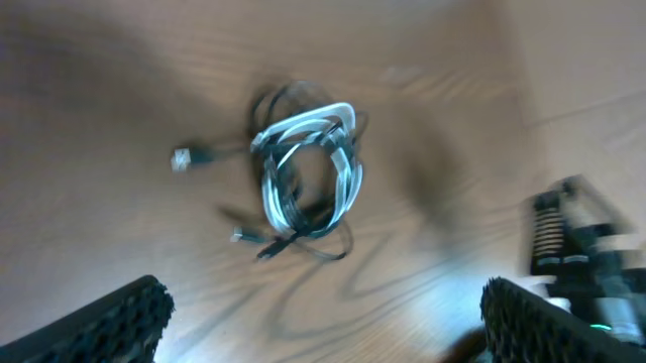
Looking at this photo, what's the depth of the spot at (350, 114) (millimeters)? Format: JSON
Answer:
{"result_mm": 408}
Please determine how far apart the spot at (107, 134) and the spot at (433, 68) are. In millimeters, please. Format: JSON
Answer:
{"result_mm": 508}
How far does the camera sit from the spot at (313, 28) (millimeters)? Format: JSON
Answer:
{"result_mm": 417}
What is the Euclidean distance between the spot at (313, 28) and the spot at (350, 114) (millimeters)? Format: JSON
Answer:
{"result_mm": 122}
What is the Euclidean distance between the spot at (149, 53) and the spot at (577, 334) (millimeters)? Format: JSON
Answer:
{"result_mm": 339}
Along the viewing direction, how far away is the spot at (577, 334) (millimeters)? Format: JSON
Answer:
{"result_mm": 61}
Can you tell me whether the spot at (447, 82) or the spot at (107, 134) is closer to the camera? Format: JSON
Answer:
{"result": "spot at (107, 134)"}
